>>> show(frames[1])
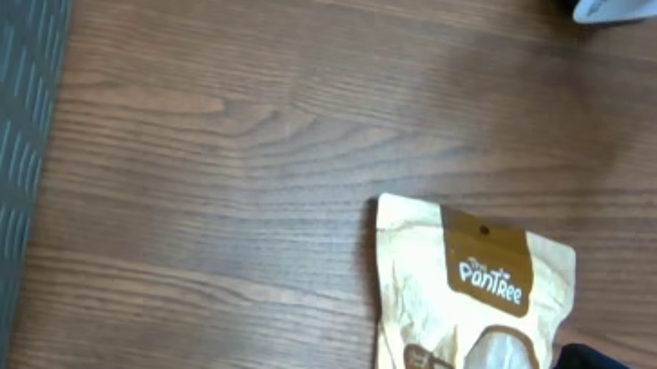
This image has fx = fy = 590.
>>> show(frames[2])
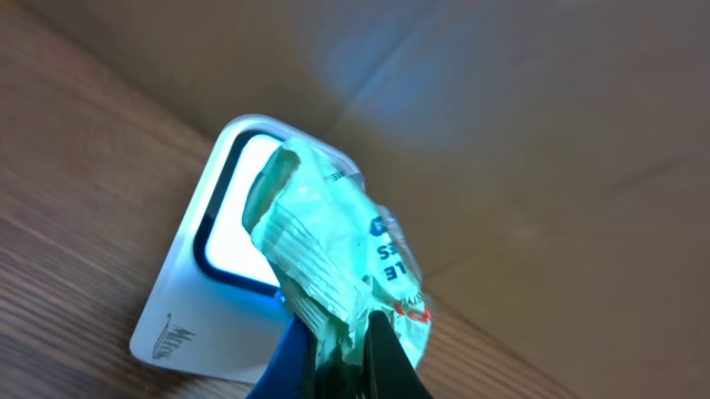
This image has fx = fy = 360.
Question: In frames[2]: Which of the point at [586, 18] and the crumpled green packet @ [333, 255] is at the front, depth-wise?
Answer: The crumpled green packet @ [333, 255]

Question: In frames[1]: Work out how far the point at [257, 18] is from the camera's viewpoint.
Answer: 42.3 centimetres

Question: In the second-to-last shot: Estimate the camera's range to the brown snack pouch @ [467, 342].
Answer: 37.6 centimetres

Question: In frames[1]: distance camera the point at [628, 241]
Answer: 45.7 centimetres

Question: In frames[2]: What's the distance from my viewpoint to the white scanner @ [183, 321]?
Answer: 15.2 centimetres

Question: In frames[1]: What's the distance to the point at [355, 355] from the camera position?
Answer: 40.2 centimetres

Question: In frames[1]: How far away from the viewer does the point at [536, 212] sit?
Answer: 44.6 centimetres

